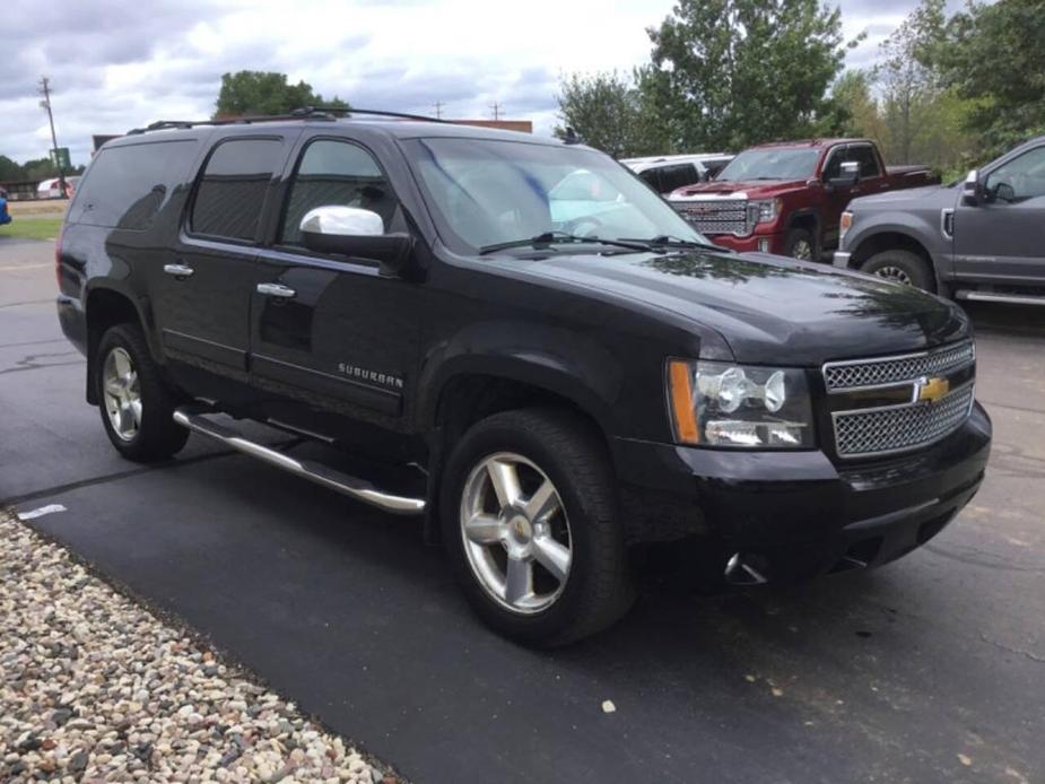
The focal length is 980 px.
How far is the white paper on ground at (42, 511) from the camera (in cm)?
504.3
